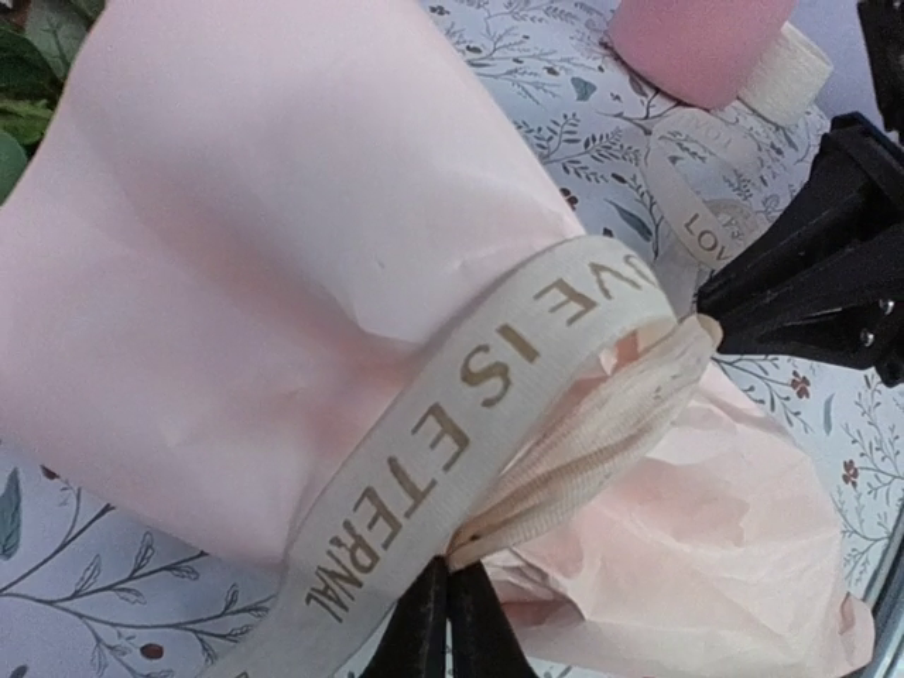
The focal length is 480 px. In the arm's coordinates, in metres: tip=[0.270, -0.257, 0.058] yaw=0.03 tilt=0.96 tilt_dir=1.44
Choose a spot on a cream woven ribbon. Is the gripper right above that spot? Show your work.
Cream woven ribbon: pixel (431, 459)
Where the gripper would land: (411, 573)
Error right in the image ~ -0.008 m, after correcting for the viewing angle (in raw pixels, the point is right of the landing spot)
Error up in the image ~ 0.020 m
Image right, in the arm's axes = (cos(yaw), sin(yaw)) = (cos(0.03), sin(0.03)) = (1.000, 0.030)
Image up, in the arm's axes = (-sin(yaw), cos(yaw)) = (-0.030, 1.000)
Move = error right * image right + error up * image up = -0.008 * (1.000, 0.030) + 0.020 * (-0.030, 1.000) = (-0.009, 0.020) m
Target = tip + move = (0.270, -0.257) + (-0.009, 0.020) = (0.261, -0.237) m
Distance to move = sqrt((-0.009)**2 + 0.020**2) = 0.022 m
Lined up (within 0.02 m)? 0.022 >= 0.02, so no
